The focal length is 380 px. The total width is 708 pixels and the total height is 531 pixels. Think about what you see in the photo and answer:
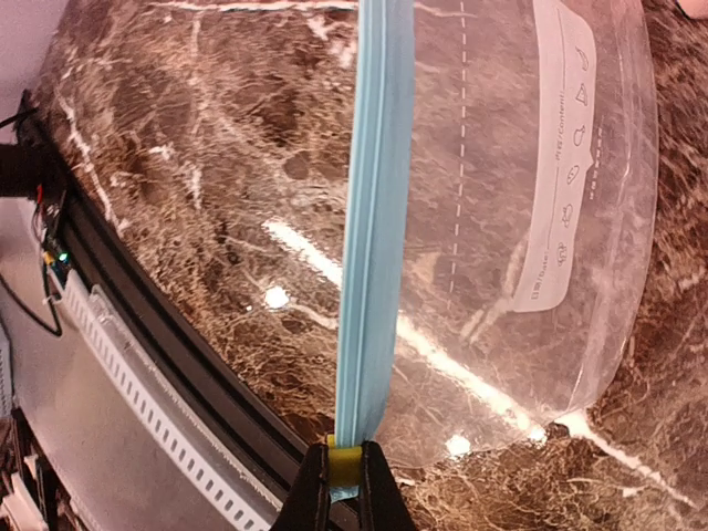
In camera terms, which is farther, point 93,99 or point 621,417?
point 93,99

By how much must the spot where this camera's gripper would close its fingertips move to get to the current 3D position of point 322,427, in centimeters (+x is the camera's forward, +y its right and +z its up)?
(10.8, -1.2, -3.9)

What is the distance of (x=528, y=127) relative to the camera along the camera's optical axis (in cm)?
14.5

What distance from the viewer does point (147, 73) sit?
0.816 ft

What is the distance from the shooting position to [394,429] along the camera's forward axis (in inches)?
7.22

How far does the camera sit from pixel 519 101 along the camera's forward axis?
0.14 meters

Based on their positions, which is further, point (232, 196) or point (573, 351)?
point (232, 196)

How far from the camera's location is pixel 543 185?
0.14 m

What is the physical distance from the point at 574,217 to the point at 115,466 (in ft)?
1.50

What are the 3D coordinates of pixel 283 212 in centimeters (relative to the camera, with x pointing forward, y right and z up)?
(20.1, -3.2, 2.9)

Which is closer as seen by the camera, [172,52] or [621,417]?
[621,417]

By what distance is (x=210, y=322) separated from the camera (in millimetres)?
232

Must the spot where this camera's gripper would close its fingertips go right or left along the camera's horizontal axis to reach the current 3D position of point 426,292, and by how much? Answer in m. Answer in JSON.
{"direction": "right", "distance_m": 0.038}

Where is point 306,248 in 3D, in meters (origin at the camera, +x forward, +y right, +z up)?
(0.196, -0.019, 0.009)

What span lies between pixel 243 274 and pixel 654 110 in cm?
23.0

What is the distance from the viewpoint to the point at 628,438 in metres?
0.13

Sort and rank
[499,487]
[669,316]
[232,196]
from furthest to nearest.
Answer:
1. [232,196]
2. [499,487]
3. [669,316]

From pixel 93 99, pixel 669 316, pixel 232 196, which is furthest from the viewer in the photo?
pixel 93 99

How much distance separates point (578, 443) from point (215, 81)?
0.957 feet

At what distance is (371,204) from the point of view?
69 mm

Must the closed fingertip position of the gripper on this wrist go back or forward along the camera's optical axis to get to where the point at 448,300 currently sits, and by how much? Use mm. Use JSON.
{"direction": "forward", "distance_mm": 74}

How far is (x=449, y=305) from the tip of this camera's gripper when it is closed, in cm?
9.4

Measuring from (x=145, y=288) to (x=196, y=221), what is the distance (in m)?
0.08

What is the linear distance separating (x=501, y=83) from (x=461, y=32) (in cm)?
3.3

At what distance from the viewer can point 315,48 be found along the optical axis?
18.5cm

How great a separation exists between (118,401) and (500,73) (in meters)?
0.38

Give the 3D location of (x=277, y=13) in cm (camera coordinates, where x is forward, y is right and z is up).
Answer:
(19.4, -4.0, 15.4)
